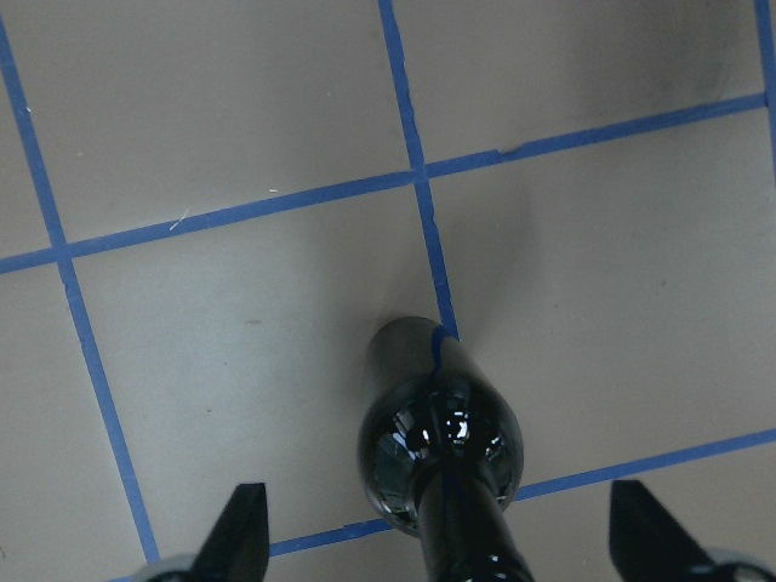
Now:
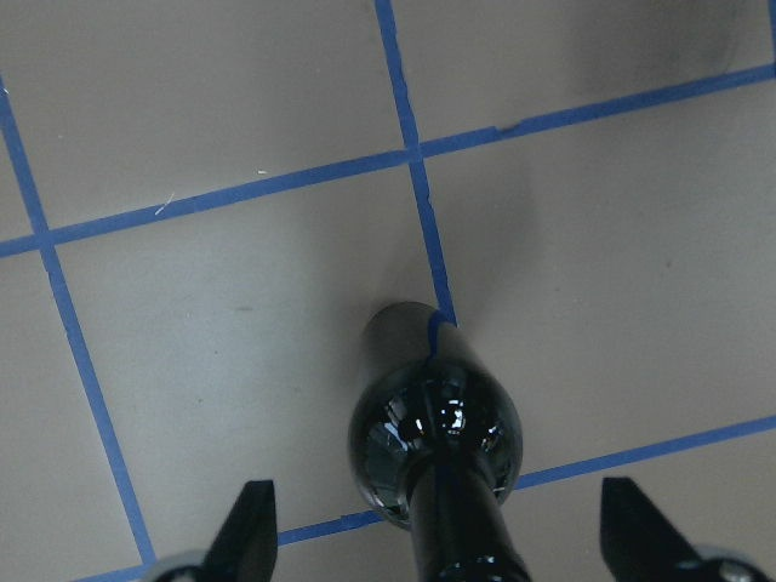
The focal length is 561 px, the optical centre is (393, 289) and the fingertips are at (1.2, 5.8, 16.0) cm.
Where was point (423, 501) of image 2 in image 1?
[431, 506]
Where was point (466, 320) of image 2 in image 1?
[468, 335]
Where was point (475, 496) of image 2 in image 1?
[480, 502]
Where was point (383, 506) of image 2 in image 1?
[391, 512]
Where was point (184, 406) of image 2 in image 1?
[194, 416]
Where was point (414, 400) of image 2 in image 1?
[420, 412]
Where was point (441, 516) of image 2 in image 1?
[449, 520]
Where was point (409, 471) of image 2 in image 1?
[416, 478]
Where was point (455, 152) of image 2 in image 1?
[459, 173]
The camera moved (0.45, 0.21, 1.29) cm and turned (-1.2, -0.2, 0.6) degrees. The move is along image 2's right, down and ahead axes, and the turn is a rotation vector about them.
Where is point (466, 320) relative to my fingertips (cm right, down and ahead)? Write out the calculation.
Same point in image 1: (468, 335)
Lens distortion: small
With the camera's turn undone = (468, 335) rotated by (1.2, 0.2, -0.6) degrees = (470, 322)
Parallax in x = 470 - 466 = 4 px, too small to triangulate
Estimated depth ≈ 37.6 cm
Right of the camera = (x - centre x) * depth / focal length = (466 - 393) * 37.6 / 561 = 4.9 cm
Down from the camera = (y - centre y) * depth / focal length = (320 - 289) * 37.6 / 561 = 2.1 cm
Offset = (right, down, depth) - fingertips = (4.9, 2.1, 37.6) - (1.2, 5.8, 16.0) = (3.7, -3.7, 21.6) cm
Between the fingers? no
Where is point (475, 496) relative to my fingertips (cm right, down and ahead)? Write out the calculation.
Same point in image 1: (480, 502)
Lens distortion: small
With the camera's turn undone = (480, 502) rotated by (1.2, 0.2, -0.6) degrees = (483, 488)
Parallax in x = 483 - 475 = 8 px, too small to triangulate
Estimated depth ≈ 17.3 cm
Right of the camera = (x - centre x) * depth / focal length = (475 - 393) * 17.3 / 561 = 2.5 cm
Down from the camera = (y - centre y) * depth / focal length = (496 - 289) * 17.3 / 561 = 6.4 cm
Offset = (right, down, depth) - fingertips = (2.5, 6.4, 17.3) - (1.2, 5.8, 16.0) = (1.3, 0.6, 1.3) cm
Between the fingers? maybe
